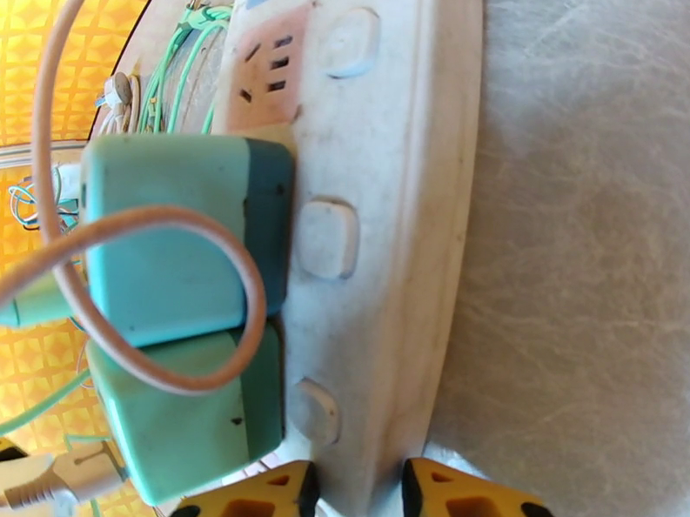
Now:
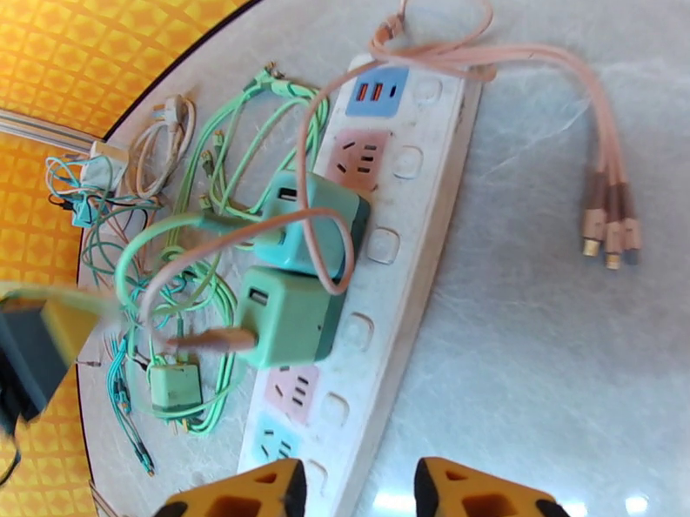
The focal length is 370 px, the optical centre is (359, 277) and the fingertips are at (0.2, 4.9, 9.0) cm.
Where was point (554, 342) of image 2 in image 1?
out of view
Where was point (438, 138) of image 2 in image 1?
out of view
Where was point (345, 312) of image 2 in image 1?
[289, 377]
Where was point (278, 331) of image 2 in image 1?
[141, 459]
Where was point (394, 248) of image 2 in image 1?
[348, 243]
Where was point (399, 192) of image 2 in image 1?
[342, 110]
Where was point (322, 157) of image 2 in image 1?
[221, 89]
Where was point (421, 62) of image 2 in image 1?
out of view
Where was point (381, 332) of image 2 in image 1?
[353, 424]
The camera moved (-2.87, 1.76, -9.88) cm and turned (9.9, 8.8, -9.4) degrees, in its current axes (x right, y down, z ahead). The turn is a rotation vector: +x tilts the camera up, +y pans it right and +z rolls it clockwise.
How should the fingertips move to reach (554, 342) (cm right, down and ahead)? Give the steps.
In image 1: out of view, so can't triangulate
Depth ≈ 15.2 cm
Right of the camera ≈ 9.1 cm
Down from the camera ≈ 3.0 cm
From the fingertips = (right, down, depth) - fingertips = (9.1, 3.0, 15.2) - (0.2, 4.9, 9.0) = (8.9, -1.9, 6.2) cm
If I closed now, would that point be between the fingertips? no
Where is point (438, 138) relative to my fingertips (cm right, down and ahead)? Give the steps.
In image 1: out of view, so can't triangulate
Depth ≈ 16.2 cm
Right of the camera ≈ 3.8 cm
Down from the camera ≈ -6.6 cm
From the fingertips = (right, down, depth) - fingertips = (3.8, -6.6, 16.2) - (0.2, 4.9, 9.0) = (3.6, -11.5, 7.2) cm
If I closed now, would that point be between the fingertips? no
